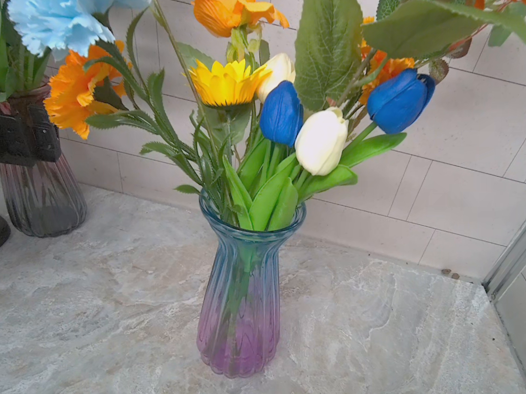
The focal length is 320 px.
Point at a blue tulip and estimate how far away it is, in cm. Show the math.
Location: (400, 97)
Edge pixels: (385, 82), (419, 116)
Size in the image = √((419 - 385)² + (116 - 82)²) = 48 px
Actual size ≈ 3.1 cm
Distance = focal length × actual size / size in the image = 320 × 3.1 / 48 = 20.7 cm
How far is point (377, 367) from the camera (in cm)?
44.2
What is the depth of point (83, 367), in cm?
37.3
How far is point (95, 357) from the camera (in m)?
0.384
